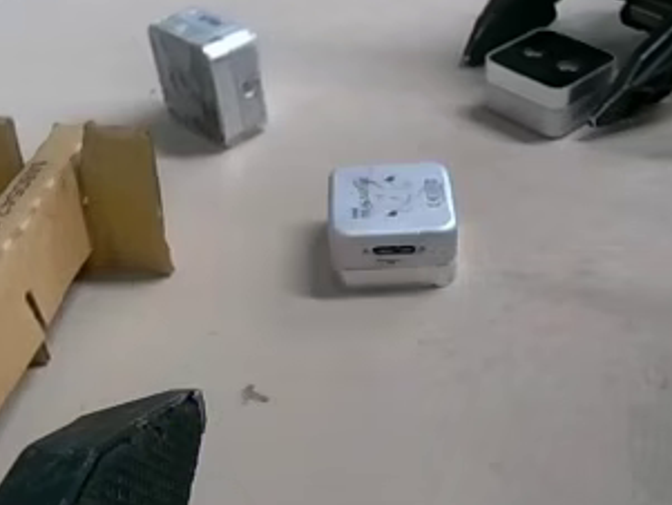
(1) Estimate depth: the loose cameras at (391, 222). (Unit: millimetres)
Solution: Around 266 mm.
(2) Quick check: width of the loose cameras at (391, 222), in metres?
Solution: Around 0.039 m.
